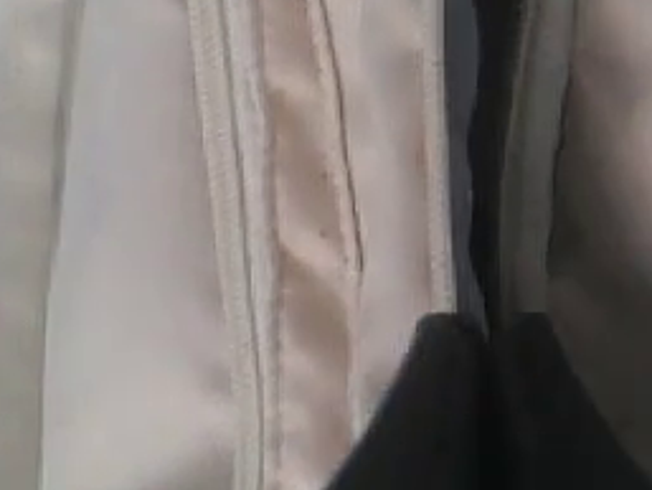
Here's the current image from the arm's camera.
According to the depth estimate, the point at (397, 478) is 4 in from the camera.
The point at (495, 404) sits 4 in from the camera.
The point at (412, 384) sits 4 in from the camera.
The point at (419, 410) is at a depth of 4 in.
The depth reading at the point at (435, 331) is 4 in.
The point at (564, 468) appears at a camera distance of 3 in.
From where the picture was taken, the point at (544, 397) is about 4 in away.
